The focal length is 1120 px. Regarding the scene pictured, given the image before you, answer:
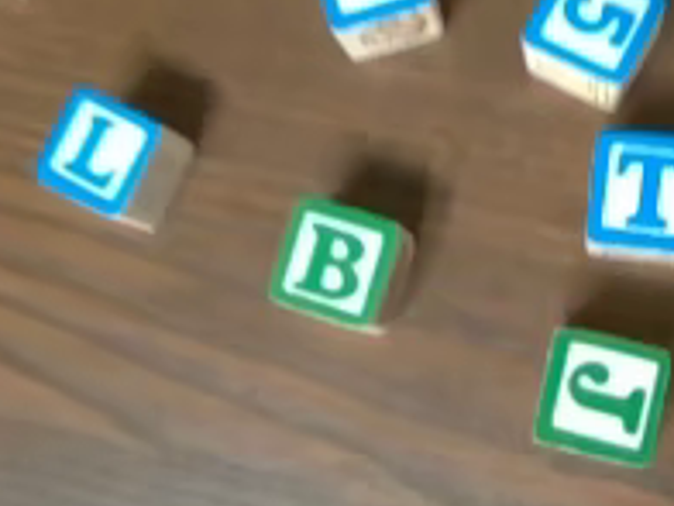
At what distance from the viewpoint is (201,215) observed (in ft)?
1.130

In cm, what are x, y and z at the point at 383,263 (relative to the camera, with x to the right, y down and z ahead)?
(1.3, 0.2, 30.0)

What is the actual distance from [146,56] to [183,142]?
3.7cm

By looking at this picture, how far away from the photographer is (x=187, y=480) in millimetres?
336

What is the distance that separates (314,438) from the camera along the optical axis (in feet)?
1.082

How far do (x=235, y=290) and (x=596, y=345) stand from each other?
0.111 meters

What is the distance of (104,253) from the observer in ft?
1.148

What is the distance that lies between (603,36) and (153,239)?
0.148 m

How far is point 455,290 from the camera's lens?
326 mm

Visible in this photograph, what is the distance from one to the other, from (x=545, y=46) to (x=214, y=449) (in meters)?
0.151

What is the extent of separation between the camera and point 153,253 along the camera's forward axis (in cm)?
34.6

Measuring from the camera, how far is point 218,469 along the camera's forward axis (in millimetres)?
335

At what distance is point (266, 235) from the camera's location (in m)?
0.339

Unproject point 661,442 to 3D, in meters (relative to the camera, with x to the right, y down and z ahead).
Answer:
(0.090, 0.052, 0.309)

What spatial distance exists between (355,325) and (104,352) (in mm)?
88

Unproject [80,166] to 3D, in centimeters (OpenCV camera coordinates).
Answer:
(-7.4, -2.5, 32.2)

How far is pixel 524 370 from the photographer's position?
1.047 ft

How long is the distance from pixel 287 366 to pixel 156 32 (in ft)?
0.375
